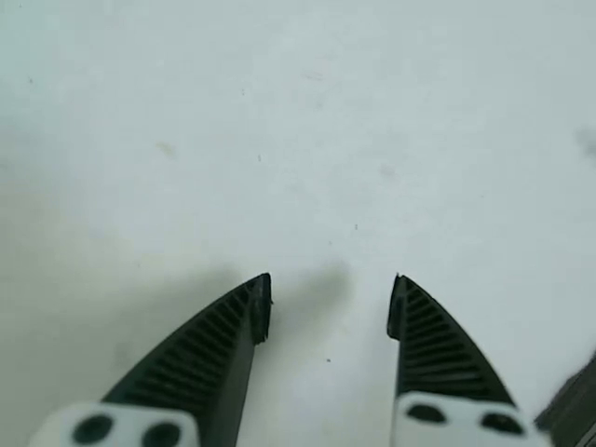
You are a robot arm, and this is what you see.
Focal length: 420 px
pixel (100, 64) vs pixel (495, 33) nearer camera: pixel (100, 64)
farther-by pixel (511, 31) vs pixel (83, 52): 39 millimetres
further back: pixel (91, 423) or pixel (2, 404): pixel (2, 404)
pixel (527, 80) camera depth: 182 millimetres
